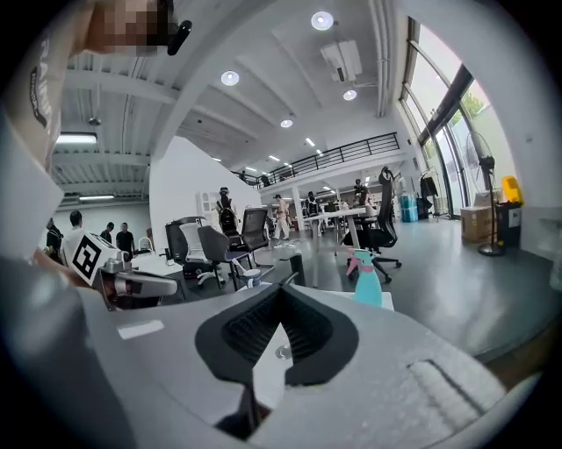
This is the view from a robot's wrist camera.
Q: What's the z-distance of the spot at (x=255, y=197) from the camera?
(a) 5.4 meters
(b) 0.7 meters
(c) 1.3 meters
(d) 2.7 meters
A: a
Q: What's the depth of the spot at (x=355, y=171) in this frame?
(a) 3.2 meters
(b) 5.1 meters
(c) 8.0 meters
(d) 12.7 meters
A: b
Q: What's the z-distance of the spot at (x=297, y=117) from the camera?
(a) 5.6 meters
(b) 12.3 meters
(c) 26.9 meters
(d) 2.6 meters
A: a
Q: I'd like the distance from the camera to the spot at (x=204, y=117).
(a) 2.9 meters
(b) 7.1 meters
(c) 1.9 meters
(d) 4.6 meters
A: d
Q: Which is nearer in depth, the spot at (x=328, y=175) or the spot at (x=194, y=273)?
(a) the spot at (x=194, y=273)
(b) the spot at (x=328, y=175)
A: a
